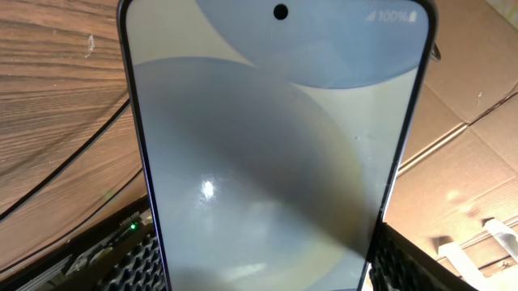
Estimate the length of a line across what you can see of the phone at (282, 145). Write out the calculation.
True span ~ 8.0 cm
Edges: (140, 145), (403, 145)
Apparent span = 403 - 140 = 263 px
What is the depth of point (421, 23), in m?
0.064
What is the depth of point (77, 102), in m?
0.177
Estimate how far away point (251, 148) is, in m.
0.080
